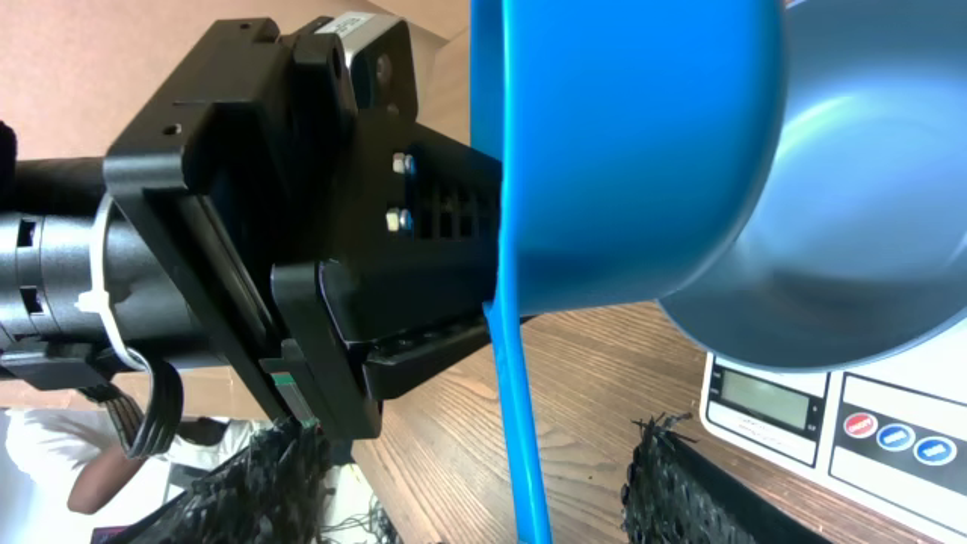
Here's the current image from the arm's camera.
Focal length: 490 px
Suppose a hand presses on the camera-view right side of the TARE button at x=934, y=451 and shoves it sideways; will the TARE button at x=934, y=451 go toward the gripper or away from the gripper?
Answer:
toward the gripper
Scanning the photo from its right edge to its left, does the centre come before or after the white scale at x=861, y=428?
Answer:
after
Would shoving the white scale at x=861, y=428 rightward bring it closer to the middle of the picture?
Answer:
no
